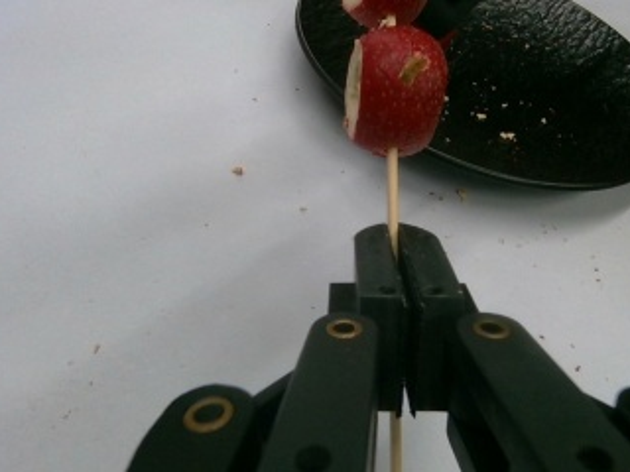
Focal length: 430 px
How far back is the spot at (286, 166) relative to the spot at (390, 44), as seen by the camera? Report lengths in centimetres. No need to be exact. Return JSON.
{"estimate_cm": 9}
How far back is the spot at (447, 217) relative to the spot at (538, 388), as seen by the camera? Report lengths in centimetres. No need to be exact. Return JSON.
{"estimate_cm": 12}
How far back is the spot at (121, 386) relative to the spot at (337, 372), as seen by the camera? Report lengths in centimetres. No need to be exact. Return JSON.
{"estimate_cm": 7}
How far is it from the spot at (107, 59) over to the spot at (538, 388)? Report lengths in centimetres. No need to be exact. Return JSON.
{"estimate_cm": 23}
please estimate depth for the spot at (107, 59)
Report lengths in centimetres. No need to be exact. Return JSON.
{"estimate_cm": 21}
Give me the direct distance from the spot at (390, 44) to the spot at (447, 217). Report lengths in centimetres. No need to be exact. Return JSON.
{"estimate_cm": 10}
